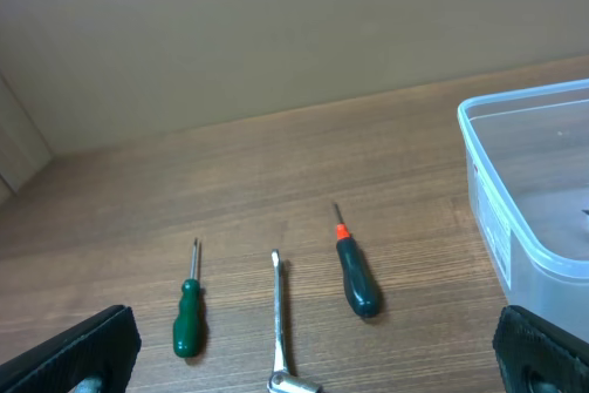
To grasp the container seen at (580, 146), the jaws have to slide right.
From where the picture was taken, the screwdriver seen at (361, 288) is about 28.1 cm away.
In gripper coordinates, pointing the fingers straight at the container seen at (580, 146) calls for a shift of 21.7 cm to the right and 3.4 cm down.
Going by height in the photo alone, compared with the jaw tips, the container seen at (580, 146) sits higher.
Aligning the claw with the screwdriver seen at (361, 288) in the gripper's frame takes 3.1 cm to the right and 11.7 cm down.
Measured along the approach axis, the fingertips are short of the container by 22.7 cm.
